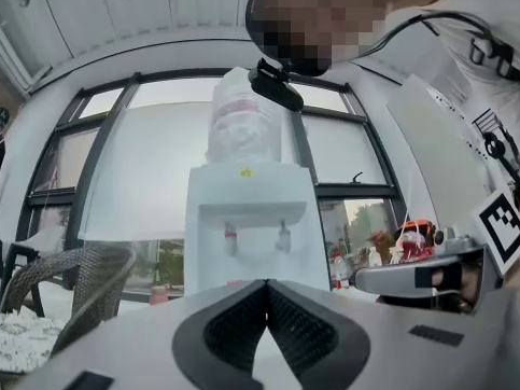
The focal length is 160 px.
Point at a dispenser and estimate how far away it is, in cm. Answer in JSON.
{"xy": [243, 224], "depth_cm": 36.3}
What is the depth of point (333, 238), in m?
1.124
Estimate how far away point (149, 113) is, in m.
1.241
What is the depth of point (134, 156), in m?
1.076
